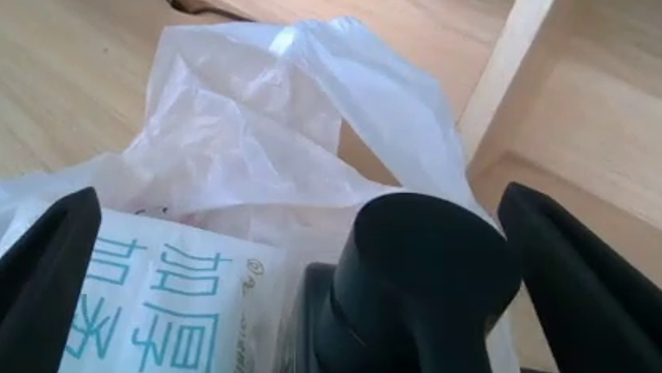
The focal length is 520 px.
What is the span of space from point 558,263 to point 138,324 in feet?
0.36

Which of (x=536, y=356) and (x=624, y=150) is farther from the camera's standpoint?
(x=624, y=150)

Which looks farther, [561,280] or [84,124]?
[84,124]

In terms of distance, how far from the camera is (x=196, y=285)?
158 millimetres

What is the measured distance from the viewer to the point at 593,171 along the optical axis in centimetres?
39.4

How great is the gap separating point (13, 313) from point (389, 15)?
1.414 feet

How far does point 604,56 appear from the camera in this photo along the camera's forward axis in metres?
0.37

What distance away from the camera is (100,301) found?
0.479 ft

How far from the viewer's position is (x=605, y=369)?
8.8 centimetres

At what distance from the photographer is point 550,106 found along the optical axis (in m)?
0.40

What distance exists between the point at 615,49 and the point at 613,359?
32.8 centimetres

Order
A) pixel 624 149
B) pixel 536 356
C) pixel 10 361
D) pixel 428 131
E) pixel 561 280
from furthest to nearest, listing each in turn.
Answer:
1. pixel 624 149
2. pixel 536 356
3. pixel 428 131
4. pixel 561 280
5. pixel 10 361

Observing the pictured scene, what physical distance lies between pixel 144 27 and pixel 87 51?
0.279 ft

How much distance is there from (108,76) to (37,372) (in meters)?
0.38

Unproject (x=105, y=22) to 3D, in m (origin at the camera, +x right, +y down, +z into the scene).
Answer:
(-0.220, -0.160, 0.491)

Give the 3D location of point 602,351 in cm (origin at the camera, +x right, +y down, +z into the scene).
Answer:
(4.4, 2.7, 8.9)

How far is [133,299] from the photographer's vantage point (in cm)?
14.9

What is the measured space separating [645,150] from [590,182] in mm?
40

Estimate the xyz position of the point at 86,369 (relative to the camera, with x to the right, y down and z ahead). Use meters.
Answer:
(-0.067, 0.050, 0.131)

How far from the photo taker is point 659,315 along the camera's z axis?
87 mm

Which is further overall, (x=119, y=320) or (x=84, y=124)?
(x=84, y=124)

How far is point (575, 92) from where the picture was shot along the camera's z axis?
1.258ft

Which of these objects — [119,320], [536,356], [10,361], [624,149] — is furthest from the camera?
[624,149]
